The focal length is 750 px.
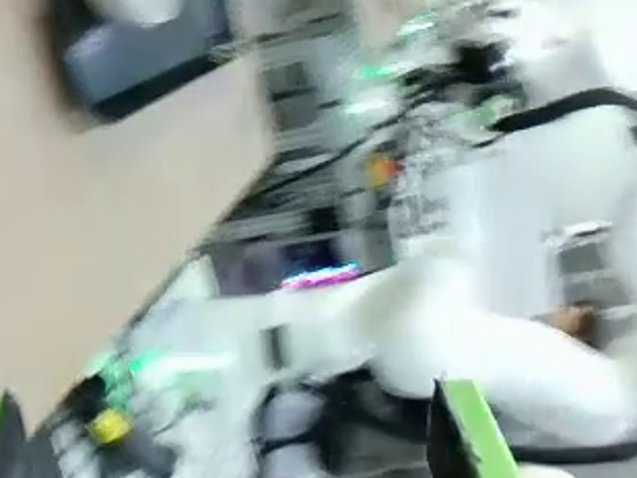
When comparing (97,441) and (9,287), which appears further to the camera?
(97,441)

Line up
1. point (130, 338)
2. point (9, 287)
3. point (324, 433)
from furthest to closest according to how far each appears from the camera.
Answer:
point (324, 433) > point (130, 338) > point (9, 287)

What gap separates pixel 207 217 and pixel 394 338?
0.831 ft

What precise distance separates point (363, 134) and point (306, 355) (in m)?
1.569

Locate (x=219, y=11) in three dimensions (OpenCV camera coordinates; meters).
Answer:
(-0.122, -0.282, 0.892)

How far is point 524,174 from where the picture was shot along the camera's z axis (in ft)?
9.260

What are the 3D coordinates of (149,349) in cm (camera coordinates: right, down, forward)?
(-21.2, 14.1, 92.3)

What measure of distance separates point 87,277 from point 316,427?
195.9 cm

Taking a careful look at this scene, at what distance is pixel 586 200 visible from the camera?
455.7cm

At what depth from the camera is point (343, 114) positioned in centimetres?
236.5

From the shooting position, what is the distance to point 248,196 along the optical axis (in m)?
2.684

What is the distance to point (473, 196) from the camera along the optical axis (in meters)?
2.768

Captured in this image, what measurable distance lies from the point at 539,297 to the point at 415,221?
53.6 centimetres

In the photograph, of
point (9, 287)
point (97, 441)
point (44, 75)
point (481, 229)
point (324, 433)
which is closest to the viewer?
point (9, 287)

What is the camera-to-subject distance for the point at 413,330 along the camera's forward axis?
33.17 inches

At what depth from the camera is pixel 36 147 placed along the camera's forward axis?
1.728 feet

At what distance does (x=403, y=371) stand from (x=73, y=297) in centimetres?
41.9

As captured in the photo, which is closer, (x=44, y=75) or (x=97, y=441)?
(x=44, y=75)

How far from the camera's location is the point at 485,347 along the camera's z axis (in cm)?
83.6

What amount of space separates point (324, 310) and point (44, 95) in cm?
47.3

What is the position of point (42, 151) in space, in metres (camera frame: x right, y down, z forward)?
(-0.207, -0.064, 0.534)

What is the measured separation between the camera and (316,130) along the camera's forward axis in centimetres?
241.7
